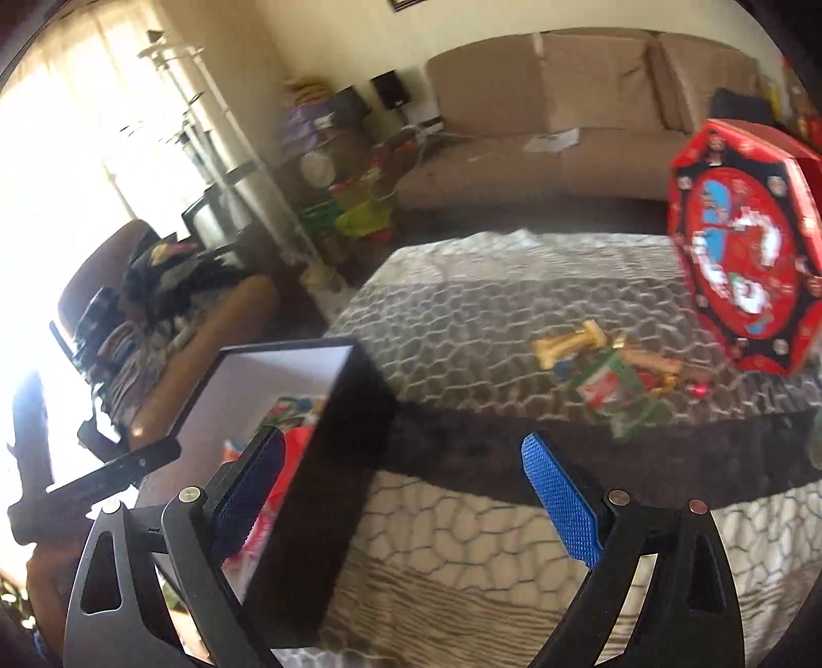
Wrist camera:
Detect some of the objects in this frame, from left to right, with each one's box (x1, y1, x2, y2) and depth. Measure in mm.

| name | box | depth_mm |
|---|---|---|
| brown armchair | [58, 220, 279, 450] | 879 |
| black box | [137, 339, 396, 648] | 198 |
| green plastic container | [300, 199, 344, 239] | 1630 |
| black speaker | [371, 70, 410, 110] | 1340 |
| white paper | [523, 128, 581, 153] | 900 |
| gold wrapped candy | [532, 320, 607, 370] | 346 |

